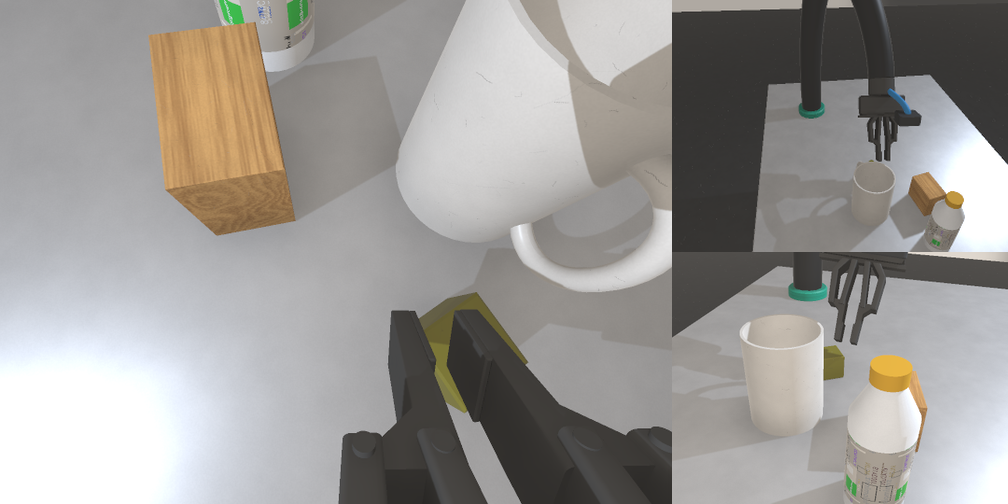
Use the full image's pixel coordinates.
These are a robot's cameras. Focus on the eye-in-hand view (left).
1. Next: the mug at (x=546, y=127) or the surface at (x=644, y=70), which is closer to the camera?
mug at (x=546, y=127)
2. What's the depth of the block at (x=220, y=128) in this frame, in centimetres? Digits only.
12.3
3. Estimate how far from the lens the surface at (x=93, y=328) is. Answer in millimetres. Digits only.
162
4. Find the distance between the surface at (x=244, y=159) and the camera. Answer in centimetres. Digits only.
12.0
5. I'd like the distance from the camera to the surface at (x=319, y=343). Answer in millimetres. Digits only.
166
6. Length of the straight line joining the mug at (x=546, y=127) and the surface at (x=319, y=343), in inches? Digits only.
5.2
